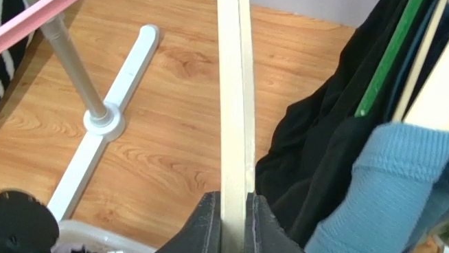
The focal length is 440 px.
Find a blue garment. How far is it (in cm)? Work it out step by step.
Location: (357, 242)
Endpoints: (351, 182), (420, 214)
Apparent span = √((420 − 351)² + (214 − 182)²) = 76 px
Physical span ≈ 3.0 cm
Distance = focal length × physical span / apparent span = 440 × 3.0 / 76 = 17.4 cm
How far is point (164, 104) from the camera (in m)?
0.70
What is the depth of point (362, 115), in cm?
21.5
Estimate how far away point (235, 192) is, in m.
0.13
